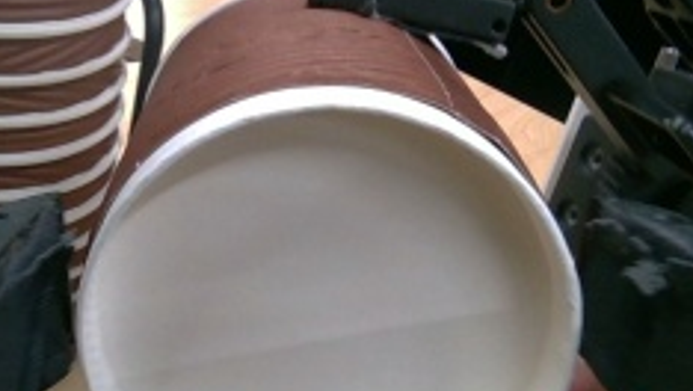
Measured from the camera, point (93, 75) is 19 centimetres away.
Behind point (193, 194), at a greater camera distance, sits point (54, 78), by 10 centimetres.
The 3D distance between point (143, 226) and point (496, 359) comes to 5 centimetres.
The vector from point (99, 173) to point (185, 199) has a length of 15 centimetres.
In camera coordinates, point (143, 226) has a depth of 8 centimetres.
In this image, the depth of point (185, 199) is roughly 8 centimetres.
